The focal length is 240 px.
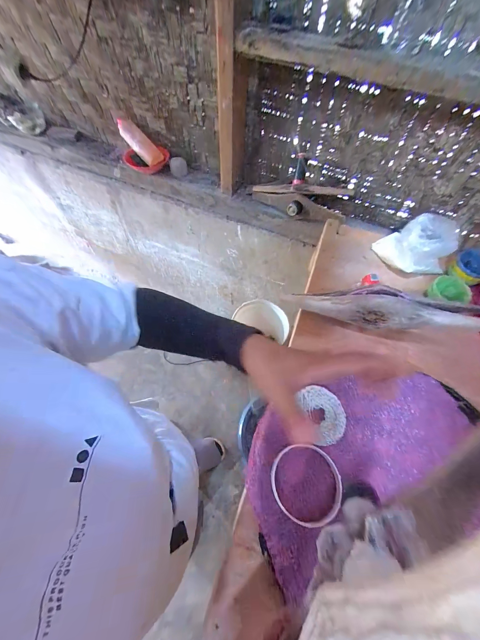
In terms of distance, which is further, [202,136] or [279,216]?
[202,136]

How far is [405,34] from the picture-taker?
1.427ft

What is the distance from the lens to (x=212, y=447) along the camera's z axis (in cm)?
115.3

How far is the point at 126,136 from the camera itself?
2.847 ft

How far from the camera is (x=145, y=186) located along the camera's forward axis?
0.891 meters

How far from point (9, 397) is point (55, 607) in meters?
0.146

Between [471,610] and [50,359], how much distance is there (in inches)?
11.55

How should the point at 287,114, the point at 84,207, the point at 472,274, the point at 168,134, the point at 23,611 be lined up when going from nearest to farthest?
the point at 23,611, the point at 472,274, the point at 287,114, the point at 168,134, the point at 84,207

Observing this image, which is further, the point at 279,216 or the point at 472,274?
the point at 279,216

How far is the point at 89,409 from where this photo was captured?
8.73 inches

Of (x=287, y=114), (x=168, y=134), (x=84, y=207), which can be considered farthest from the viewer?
(x=84, y=207)

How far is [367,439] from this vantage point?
341 millimetres

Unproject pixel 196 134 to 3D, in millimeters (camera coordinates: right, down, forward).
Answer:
(-156, -663, 854)

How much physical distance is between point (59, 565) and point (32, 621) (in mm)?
26

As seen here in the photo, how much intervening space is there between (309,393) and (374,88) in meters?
0.683

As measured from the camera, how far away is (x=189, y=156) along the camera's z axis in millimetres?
840

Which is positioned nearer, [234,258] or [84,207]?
[234,258]

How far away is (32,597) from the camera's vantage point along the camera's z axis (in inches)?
6.08

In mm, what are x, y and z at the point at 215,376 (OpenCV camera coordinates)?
(-128, 294, 1252)

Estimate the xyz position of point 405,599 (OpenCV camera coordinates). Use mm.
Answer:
(77, 131, 112)

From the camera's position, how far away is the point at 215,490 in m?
1.061

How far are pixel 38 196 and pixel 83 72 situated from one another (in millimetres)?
658

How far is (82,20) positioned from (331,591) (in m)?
1.269
